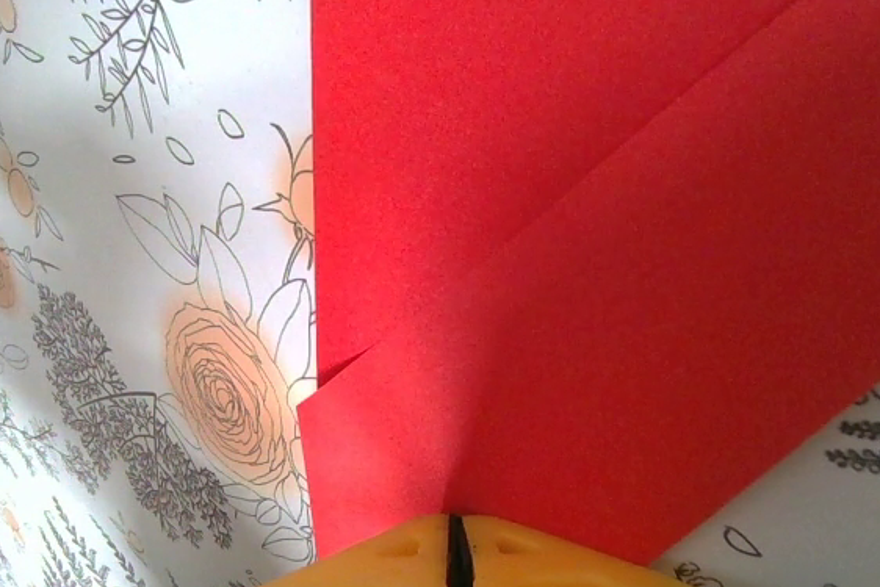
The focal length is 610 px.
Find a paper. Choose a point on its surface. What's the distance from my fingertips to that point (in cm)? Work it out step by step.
Where the fingertips would meet: pixel (463, 542), depth ≈ 9.3 cm
Paper: pixel (595, 388), depth ≈ 7.3 cm
Forward = object depth - fingertip depth = 7.3 - 9.3 = -2.0 cm
Right of the fingertips ≈ 1.6 cm
Down from the fingertips ≈ -2.6 cm
Total distance = √(forward² + right² + down²) = √((-2.0)² + 1.6² + (-2.6)²) = 3.6 cm
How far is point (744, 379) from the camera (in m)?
0.063
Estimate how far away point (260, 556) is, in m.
0.135
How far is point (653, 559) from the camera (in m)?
0.074
